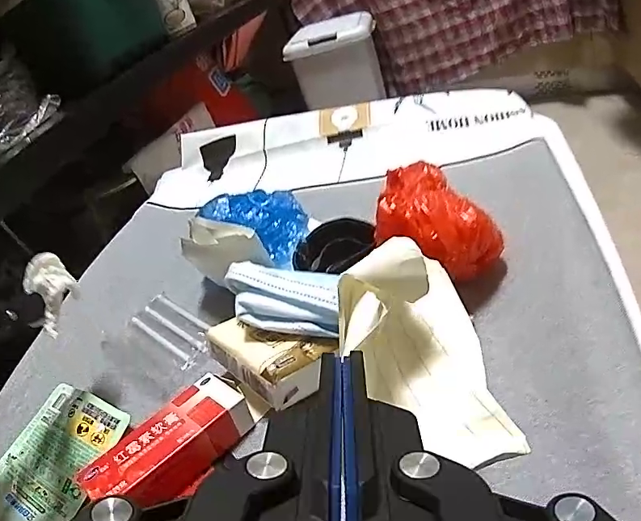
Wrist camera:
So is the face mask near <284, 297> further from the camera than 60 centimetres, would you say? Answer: No.
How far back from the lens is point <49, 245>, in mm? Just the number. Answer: 611
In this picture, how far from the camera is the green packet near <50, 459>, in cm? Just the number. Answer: 28
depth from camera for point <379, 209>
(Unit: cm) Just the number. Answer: 28
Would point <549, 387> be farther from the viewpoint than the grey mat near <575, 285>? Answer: No.
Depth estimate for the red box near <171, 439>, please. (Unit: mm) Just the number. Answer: 247
